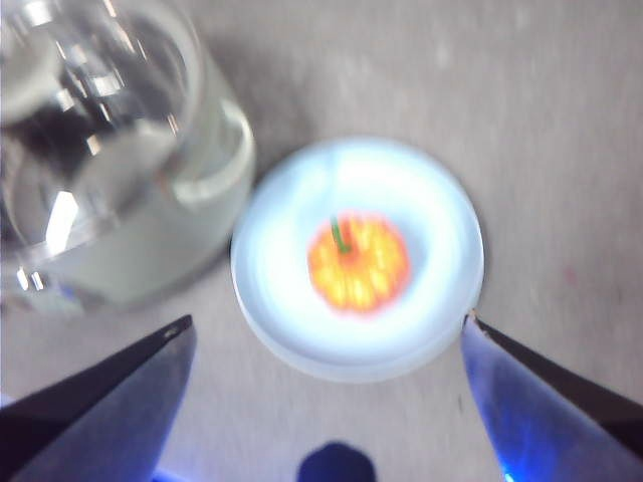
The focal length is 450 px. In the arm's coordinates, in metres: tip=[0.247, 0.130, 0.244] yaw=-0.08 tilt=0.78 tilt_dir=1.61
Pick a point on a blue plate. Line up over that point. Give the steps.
Blue plate: at (360, 175)
Spot straight below the gripper: (361, 394)
Gap right in the picture: about 0.003 m
Gap up in the picture: about 0.184 m
Picture right, in the arm's axes = (cos(yaw), sin(yaw)) = (cos(-0.08), sin(-0.08)) = (0.997, -0.080)
Picture up, in the arm's axes = (-sin(yaw), cos(yaw)) = (0.080, 0.997)
Move = gap right * picture right + gap up * picture up = 0.003 * (0.997, -0.080) + 0.184 * (0.080, 0.997) = (0.018, 0.183) m
New position = tip + move = (0.247, 0.130) + (0.018, 0.183) = (0.265, 0.313) m
Distance to move = sqrt(0.018^2 + 0.183^2) = 0.184 m
Lined up already (within 0.02 m)? 0.184 >= 0.02, so no
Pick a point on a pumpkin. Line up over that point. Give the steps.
Pumpkin: at (358, 260)
Spot straight below the gripper: (361, 394)
Gap right in the picture: about 0.002 m
Gap up in the picture: about 0.085 m
Picture right, in the arm's axes = (cos(yaw), sin(yaw)) = (cos(-0.08), sin(-0.08)) = (0.997, -0.080)
Picture up, in the arm's axes = (-sin(yaw), cos(yaw)) = (0.080, 0.997)
Move = gap right * picture right + gap up * picture up = 0.002 * (0.997, -0.080) + 0.085 * (0.080, 0.997) = (0.009, 0.085) m
New position = tip + move = (0.247, 0.130) + (0.009, 0.085) = (0.256, 0.215) m
Distance to move = sqrt(0.009^2 + 0.085^2) = 0.085 m
Lined up already (within 0.02 m)? 0.085 >= 0.02, so no
